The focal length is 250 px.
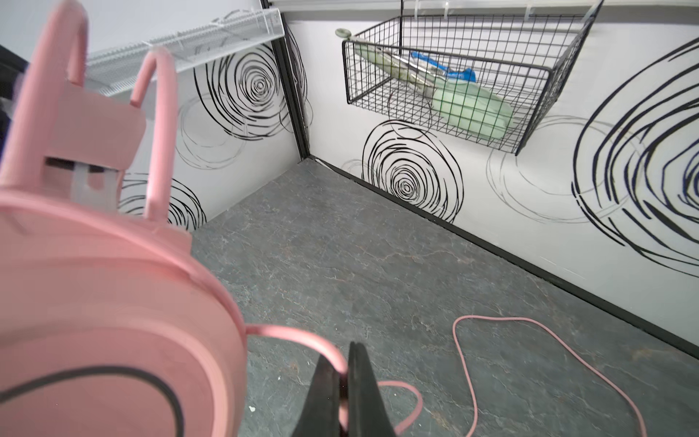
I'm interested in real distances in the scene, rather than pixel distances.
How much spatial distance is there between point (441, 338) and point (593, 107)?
40.0cm

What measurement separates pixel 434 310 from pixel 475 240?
0.216 m

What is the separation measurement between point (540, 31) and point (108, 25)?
0.746 m

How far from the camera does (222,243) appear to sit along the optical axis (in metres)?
0.646

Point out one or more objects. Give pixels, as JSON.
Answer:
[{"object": "cable", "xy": [529, 321]}]

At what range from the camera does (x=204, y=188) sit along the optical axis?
2.412 ft

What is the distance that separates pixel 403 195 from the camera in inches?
27.80

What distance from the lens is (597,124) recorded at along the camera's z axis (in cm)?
35.2

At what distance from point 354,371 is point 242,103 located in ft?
2.599

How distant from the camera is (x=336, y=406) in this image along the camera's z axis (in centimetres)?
6.5

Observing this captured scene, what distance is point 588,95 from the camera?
0.344 metres

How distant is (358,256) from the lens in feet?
1.862

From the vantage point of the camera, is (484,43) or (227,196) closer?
(484,43)

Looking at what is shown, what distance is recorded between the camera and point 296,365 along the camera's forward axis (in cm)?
42.7

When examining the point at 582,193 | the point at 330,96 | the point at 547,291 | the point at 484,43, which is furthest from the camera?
the point at 330,96

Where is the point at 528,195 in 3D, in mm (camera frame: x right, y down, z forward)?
(360, -40, 470)

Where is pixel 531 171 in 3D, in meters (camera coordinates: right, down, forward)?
(0.349, -0.079, 0.446)

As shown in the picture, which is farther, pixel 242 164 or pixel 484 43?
pixel 242 164
